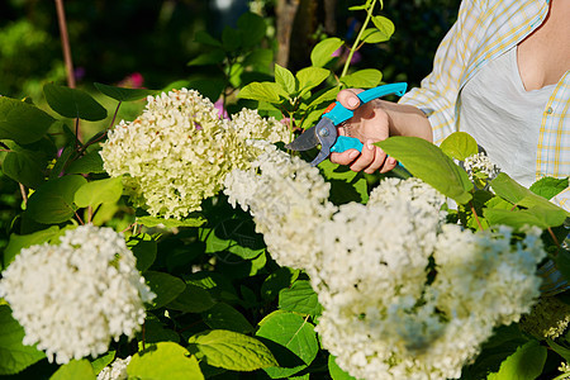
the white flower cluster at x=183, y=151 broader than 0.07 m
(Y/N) Y.
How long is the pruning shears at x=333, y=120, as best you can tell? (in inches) Somewhere around 8.0 in.
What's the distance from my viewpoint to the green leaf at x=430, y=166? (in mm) The camera is 934 mm from the green leaf at x=430, y=166.
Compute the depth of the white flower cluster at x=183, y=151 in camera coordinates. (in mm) I'd say 1025 mm.
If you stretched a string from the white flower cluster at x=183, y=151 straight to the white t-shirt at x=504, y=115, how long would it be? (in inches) That's roughly 25.3 in.
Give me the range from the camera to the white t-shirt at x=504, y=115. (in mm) 1376 mm, roughly.
